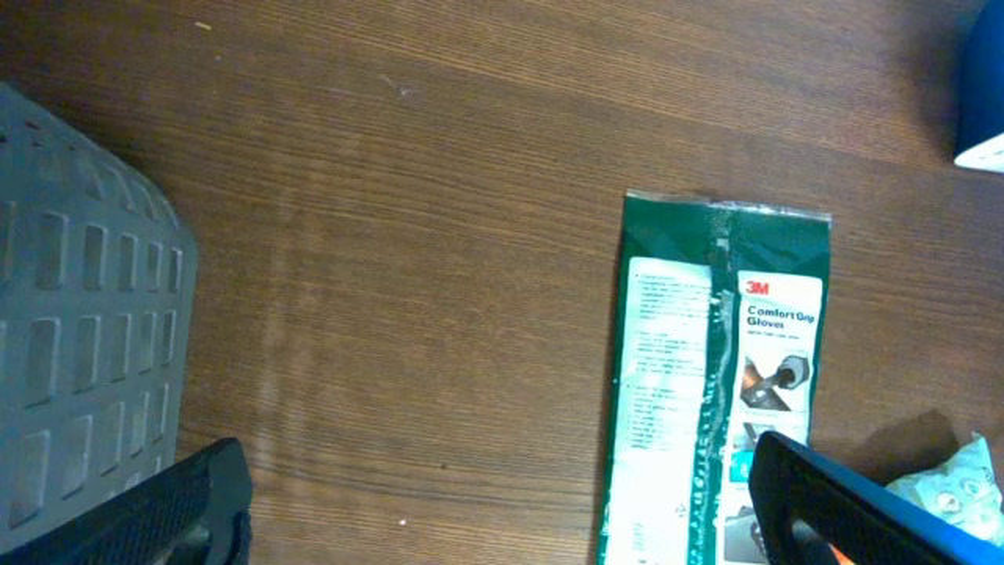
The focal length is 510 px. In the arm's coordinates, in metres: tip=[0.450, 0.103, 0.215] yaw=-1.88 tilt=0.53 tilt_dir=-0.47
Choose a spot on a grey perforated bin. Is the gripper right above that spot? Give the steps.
Grey perforated bin: at (96, 237)
Where the gripper would land: (467, 362)
Gap right in the picture ~ -0.150 m
Gap up in the picture ~ 0.057 m
Picture right, in the arm's axes = (cos(yaw), sin(yaw)) = (cos(-1.88), sin(-1.88)) = (-0.304, -0.953)
Picture up, in the arm's axes = (-sin(yaw), cos(yaw)) = (0.953, -0.304)
Move = gap right * picture right + gap up * picture up = -0.150 * (-0.304, -0.953) + 0.057 * (0.953, -0.304) = (0.100, 0.126) m
Goal = tip + move = (0.450, 0.103) + (0.100, 0.126) = (0.550, 0.229) m
Length of the move = sqrt(0.100**2 + 0.126**2) = 0.161 m
Lined up (within 0.02 m)? 0.161 >= 0.02, so no
